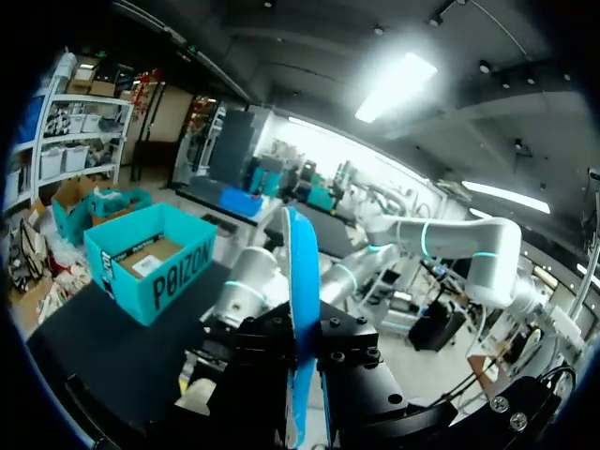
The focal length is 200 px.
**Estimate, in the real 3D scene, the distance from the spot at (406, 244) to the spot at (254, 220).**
111.4 cm

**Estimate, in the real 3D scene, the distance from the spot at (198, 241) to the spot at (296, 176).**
387.1 cm

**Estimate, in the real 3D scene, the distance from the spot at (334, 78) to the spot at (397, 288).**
346.1 cm

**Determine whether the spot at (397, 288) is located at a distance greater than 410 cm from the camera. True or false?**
False

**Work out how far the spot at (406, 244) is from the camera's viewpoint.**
51.9 cm

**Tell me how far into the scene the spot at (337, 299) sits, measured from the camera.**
47.4 cm

